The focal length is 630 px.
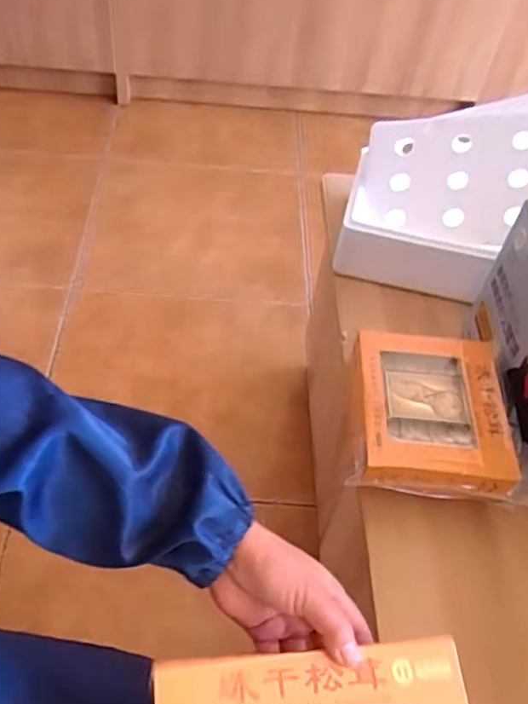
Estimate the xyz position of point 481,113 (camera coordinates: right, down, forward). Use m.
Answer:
(0.300, -0.320, 0.969)

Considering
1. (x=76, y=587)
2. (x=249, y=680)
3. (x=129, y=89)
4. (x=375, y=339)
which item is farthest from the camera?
(x=129, y=89)

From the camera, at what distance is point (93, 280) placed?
1.53 m

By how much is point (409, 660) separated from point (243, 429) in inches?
34.78

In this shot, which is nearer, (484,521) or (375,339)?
(484,521)

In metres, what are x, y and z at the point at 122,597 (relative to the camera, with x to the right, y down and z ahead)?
(-0.247, 0.429, 1.017)

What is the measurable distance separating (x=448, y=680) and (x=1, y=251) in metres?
1.48

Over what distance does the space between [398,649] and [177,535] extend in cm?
16.3

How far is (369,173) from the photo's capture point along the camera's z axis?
3.244ft

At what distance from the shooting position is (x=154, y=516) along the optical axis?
38.2 cm

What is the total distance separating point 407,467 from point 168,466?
1.088 ft

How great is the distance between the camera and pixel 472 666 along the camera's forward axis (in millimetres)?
577

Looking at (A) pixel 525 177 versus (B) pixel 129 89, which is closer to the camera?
(A) pixel 525 177

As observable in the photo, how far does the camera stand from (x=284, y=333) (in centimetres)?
148.5

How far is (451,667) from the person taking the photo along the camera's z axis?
387 millimetres

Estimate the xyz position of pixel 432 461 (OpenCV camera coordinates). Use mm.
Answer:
(172, 117, 648)

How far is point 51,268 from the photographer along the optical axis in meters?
1.55

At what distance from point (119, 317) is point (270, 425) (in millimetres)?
458

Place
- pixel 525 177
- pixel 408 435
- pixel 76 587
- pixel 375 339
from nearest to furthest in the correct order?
pixel 408 435 → pixel 375 339 → pixel 525 177 → pixel 76 587

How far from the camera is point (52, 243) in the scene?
1.61 meters

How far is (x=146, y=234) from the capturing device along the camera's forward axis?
1680 millimetres

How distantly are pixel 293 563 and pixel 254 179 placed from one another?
5.113ft

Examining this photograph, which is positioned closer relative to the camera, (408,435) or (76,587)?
(408,435)
